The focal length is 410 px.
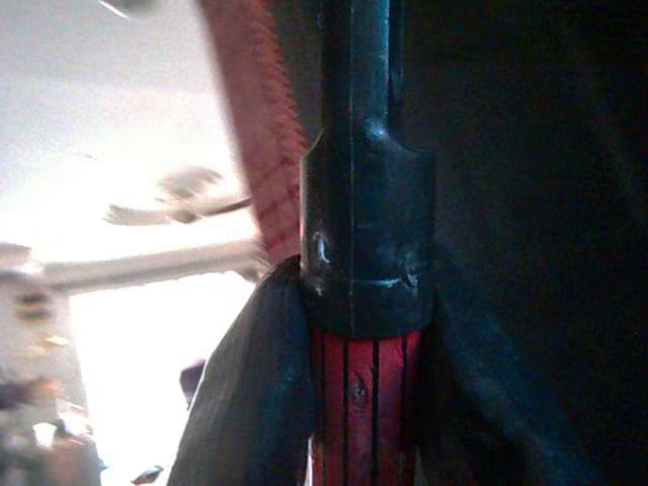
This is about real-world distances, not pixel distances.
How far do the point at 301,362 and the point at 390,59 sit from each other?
4.9 centimetres

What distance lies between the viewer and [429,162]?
0.221ft

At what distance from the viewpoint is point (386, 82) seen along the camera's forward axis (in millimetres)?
64

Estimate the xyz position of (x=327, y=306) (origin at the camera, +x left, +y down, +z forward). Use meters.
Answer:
(0.000, 0.010, 0.068)

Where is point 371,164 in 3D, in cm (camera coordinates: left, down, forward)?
(-0.7, -1.2, 6.3)

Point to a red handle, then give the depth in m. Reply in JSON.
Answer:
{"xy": [362, 406], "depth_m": 0.070}

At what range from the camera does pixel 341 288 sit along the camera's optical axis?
0.219 ft

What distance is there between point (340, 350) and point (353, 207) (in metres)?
0.024

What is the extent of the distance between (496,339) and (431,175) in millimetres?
28

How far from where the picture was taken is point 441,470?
64 millimetres

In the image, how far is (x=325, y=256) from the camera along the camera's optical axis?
0.068 metres

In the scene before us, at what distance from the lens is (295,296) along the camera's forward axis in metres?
0.070

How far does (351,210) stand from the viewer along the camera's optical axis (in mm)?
64

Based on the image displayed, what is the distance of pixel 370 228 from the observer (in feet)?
0.211
